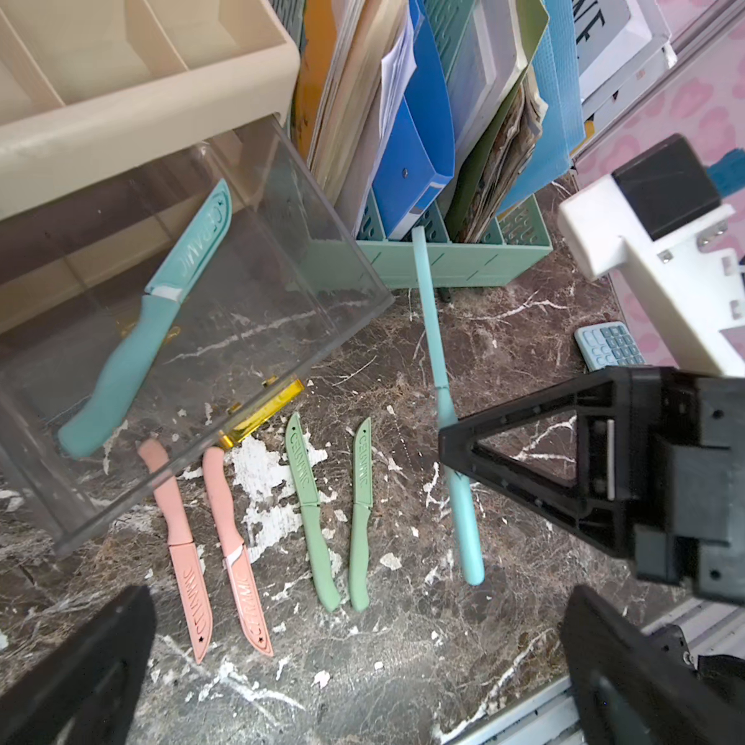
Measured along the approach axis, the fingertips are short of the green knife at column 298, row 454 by 26.5 cm.
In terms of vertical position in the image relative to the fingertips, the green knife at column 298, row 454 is further up.
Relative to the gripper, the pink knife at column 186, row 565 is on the left.
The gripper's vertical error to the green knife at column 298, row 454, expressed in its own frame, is 16.2 cm down.
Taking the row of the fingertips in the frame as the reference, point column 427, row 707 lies below it.
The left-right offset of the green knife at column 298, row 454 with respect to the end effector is 5.7 cm to the left.
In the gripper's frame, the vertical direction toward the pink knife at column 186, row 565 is down.
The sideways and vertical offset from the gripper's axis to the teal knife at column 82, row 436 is 12.7 cm to the left and 2.5 cm down.
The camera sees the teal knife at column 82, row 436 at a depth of 19.4 cm.
